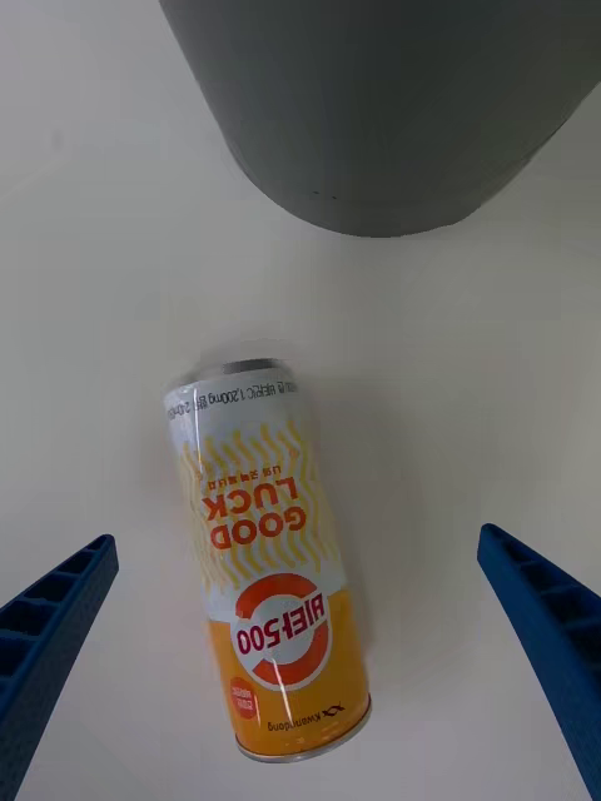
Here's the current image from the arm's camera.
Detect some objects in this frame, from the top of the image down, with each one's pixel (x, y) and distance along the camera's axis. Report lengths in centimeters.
1. gray cylindrical container: [374, 118], 13.9 cm
2. yellow and white can: [284, 636], 16.0 cm

